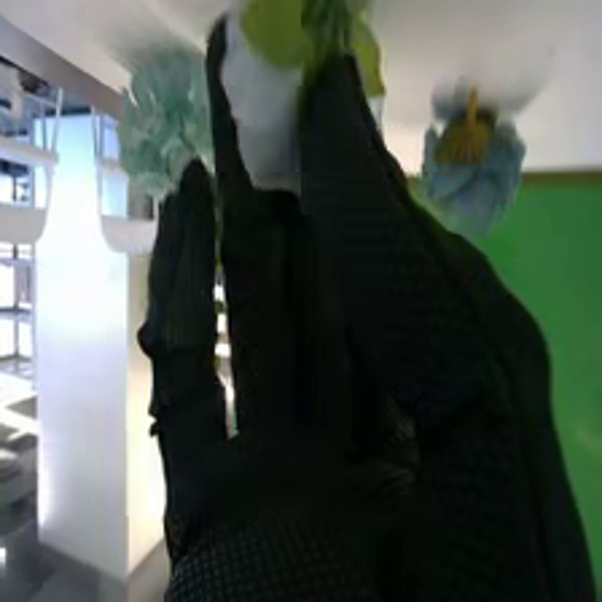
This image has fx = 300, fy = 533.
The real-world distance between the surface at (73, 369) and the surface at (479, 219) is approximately 334 cm.
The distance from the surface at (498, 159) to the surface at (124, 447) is 306 cm.
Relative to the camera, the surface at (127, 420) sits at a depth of 260 cm.
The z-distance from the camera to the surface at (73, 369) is 268 cm.
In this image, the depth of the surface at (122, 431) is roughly 260 cm.
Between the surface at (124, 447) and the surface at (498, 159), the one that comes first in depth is the surface at (498, 159).
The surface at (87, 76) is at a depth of 15 cm.
